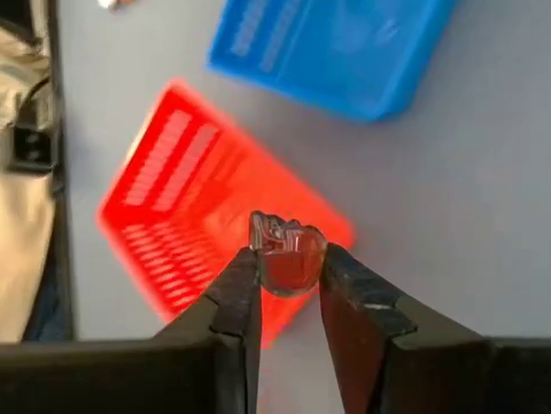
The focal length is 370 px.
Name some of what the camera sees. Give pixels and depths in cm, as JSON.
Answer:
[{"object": "small reddish trinket", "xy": [287, 253], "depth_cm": 9.5}, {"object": "red tray", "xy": [188, 197], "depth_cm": 28.4}]

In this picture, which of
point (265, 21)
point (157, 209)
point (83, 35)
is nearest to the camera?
point (265, 21)

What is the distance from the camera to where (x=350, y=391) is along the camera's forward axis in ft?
0.263

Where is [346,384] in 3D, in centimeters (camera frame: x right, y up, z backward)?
(1.5, -3.9, -8.3)

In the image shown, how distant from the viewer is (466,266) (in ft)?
0.623

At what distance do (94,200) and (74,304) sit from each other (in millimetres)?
106

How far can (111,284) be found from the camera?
333 mm

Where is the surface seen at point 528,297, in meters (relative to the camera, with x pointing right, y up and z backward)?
(0.115, -0.041, -0.176)

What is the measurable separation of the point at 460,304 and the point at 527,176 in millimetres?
68

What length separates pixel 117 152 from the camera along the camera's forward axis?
34.3 cm

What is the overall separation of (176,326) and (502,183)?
0.178 metres

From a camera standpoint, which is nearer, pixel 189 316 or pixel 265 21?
pixel 189 316

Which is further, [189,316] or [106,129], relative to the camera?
[106,129]

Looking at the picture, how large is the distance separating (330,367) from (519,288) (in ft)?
0.353

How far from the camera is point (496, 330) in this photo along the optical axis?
0.594ft

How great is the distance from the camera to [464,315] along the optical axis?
0.189 meters

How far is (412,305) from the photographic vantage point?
0.071 metres

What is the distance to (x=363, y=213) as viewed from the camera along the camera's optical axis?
21.9 cm
